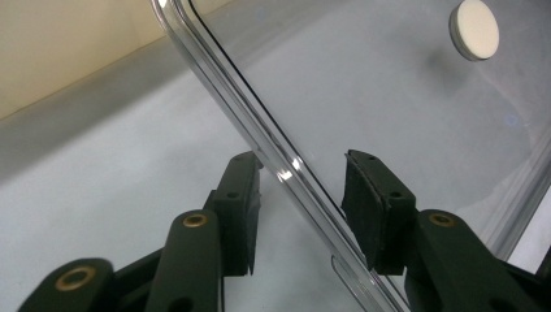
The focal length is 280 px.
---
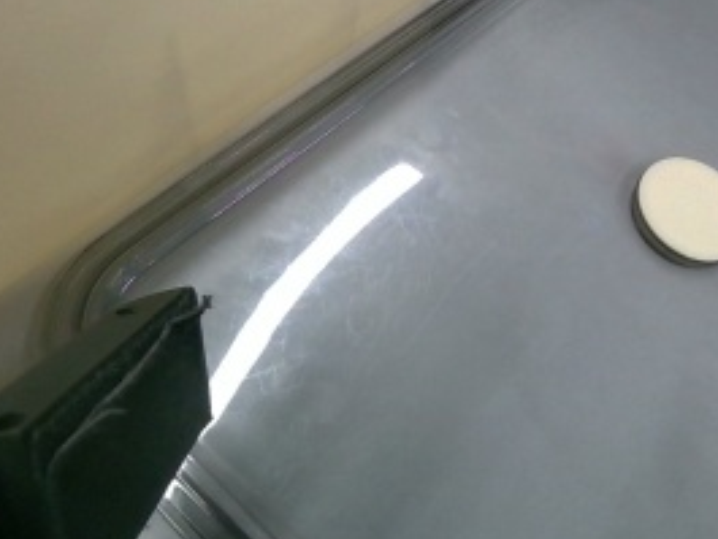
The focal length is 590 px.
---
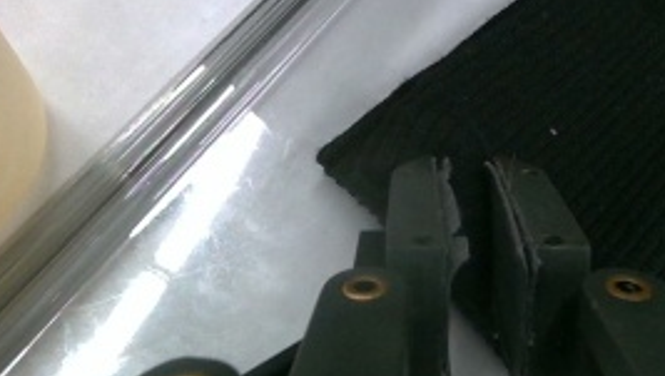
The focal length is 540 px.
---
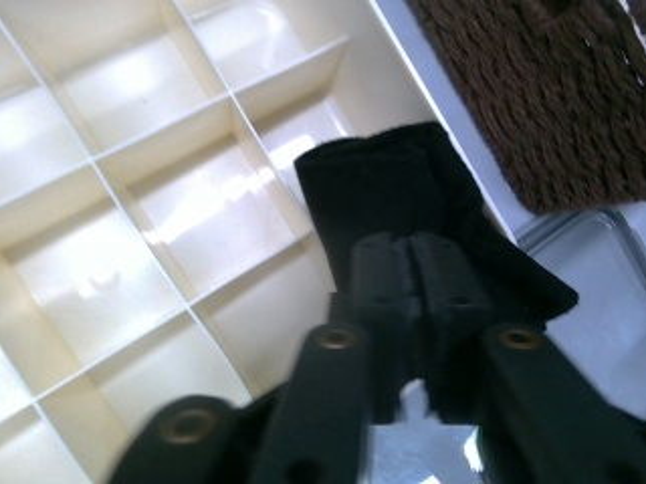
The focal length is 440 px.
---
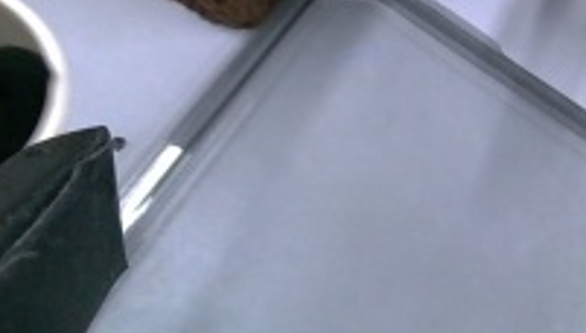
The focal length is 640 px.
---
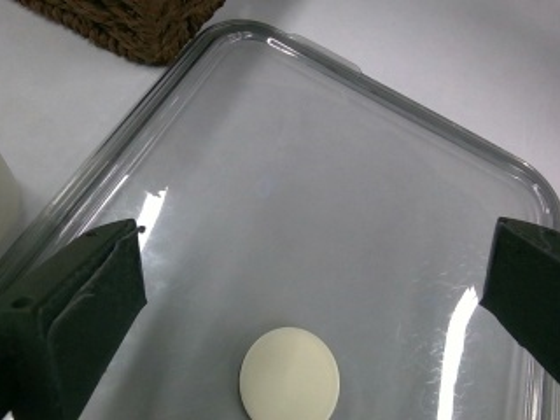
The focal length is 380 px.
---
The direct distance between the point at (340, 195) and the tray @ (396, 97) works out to 7.1 centimetres.
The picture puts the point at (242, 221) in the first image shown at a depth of 7.3 centimetres.
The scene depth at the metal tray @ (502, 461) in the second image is 13.5 centimetres.
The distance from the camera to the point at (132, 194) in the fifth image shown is 19.5 centimetres.
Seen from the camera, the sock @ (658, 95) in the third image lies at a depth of 12.1 centimetres.
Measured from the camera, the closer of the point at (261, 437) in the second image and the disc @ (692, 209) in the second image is the point at (261, 437) in the second image.
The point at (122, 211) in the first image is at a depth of 11.9 centimetres.
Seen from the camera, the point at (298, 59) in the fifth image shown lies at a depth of 22.3 centimetres.
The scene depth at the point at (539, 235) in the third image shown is 7.2 centimetres.
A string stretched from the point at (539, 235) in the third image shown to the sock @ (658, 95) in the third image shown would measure 7.6 centimetres.
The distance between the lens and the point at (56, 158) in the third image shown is 11.9 centimetres.
